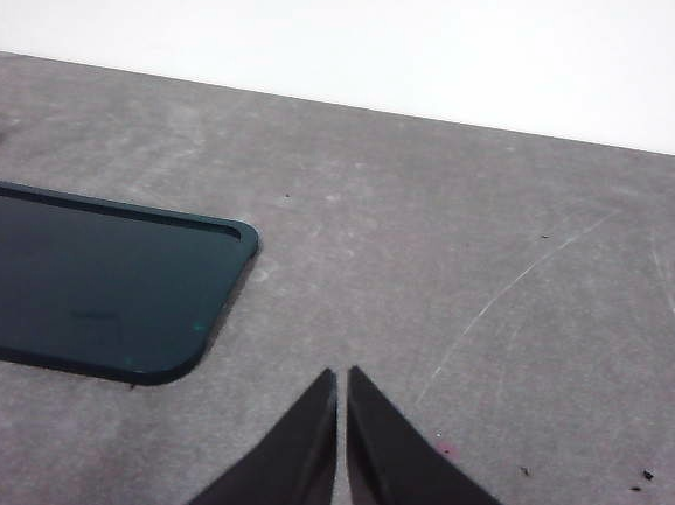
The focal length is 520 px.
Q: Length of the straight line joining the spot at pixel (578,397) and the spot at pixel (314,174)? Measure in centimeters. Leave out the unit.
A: 30.3
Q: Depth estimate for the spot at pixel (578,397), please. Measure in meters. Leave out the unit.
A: 0.291
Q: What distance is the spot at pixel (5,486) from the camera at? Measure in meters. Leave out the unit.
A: 0.211
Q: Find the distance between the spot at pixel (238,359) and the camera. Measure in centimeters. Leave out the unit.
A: 28.6
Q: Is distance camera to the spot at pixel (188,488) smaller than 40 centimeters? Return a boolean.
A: True
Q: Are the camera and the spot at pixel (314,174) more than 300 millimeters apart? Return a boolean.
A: True
